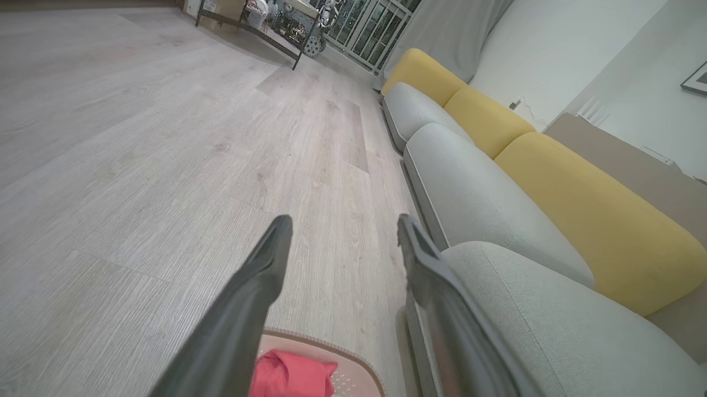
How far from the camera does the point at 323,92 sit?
2.123 meters

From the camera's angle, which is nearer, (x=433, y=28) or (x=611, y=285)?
(x=611, y=285)

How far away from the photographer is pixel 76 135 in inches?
25.79

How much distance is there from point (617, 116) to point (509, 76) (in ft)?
3.578

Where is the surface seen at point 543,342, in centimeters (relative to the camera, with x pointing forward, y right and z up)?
(44.9, 32.9, -26.4)

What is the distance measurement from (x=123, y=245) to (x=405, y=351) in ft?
2.289

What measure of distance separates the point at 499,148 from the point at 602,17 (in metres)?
1.350

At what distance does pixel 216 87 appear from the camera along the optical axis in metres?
1.241

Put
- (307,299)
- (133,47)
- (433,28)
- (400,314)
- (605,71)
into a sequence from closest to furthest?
(307,299), (400,314), (133,47), (605,71), (433,28)

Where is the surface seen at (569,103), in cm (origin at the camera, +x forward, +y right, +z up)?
(192.7, 159.2, 63.0)

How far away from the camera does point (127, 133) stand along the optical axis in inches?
29.61

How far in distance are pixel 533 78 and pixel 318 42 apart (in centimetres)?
211.5

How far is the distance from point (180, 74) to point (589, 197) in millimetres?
1936

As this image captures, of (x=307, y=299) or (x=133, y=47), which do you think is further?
(x=133, y=47)

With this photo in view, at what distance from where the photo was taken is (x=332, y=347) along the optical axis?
441 mm

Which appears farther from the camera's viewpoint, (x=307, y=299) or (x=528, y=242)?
(x=528, y=242)

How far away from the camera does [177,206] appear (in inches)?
26.27

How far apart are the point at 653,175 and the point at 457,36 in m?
2.680

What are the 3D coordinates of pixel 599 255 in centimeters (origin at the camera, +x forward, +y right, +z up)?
(108.5, 103.0, -27.8)

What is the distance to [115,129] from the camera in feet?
2.429

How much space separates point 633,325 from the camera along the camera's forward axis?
69.8 cm

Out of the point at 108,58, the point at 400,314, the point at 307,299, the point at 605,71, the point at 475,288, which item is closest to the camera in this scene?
the point at 475,288

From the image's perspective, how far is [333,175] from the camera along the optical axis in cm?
120.8
